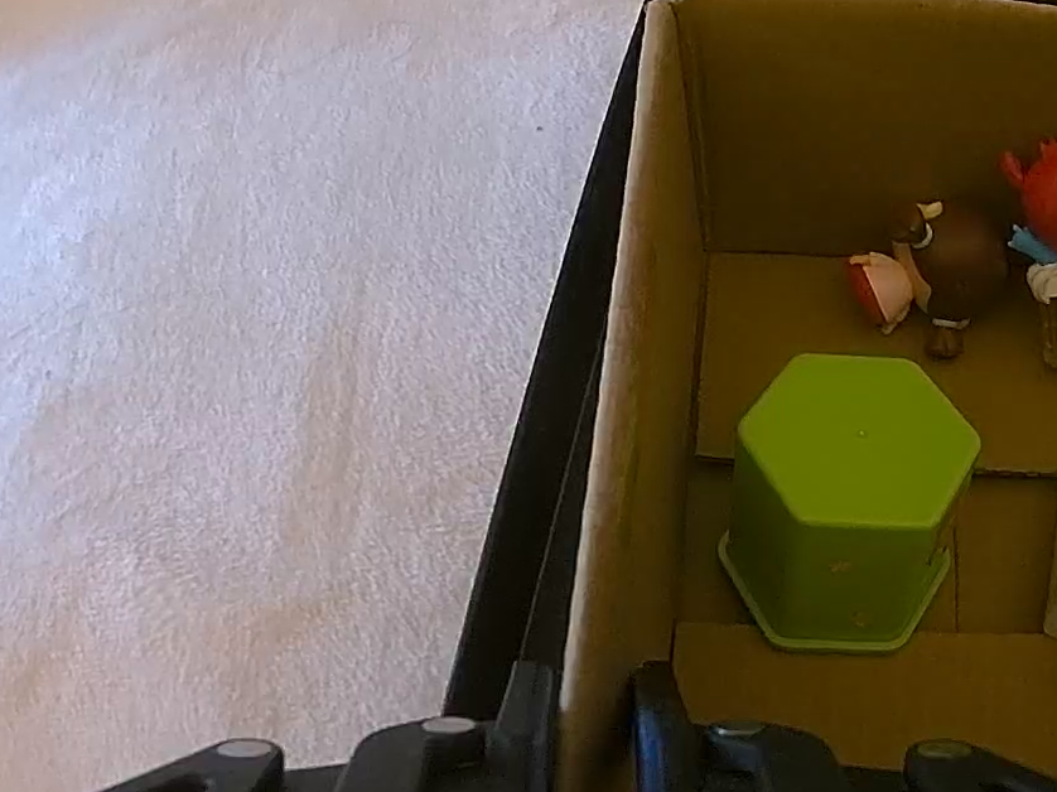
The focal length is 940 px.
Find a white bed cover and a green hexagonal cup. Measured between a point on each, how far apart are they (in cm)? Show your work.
White bed cover: pixel (167, 246), depth: about 30.1 cm
Green hexagonal cup: pixel (843, 520), depth: about 15.8 cm
Offset across the image: about 21.2 cm
Depth offset = 30.1 - 15.8 = 14.3 cm
Distance = sqrt(offset across the image^2 + depth offset^2) = sqrt(21.2^2 + 14.3^2) = 25.6 cm
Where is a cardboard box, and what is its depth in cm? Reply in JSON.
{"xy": [635, 322], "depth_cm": 14.5}
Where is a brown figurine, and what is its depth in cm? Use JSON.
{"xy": [942, 274], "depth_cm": 20.2}
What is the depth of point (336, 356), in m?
0.264
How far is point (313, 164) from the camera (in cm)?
30.3
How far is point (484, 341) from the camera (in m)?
0.257
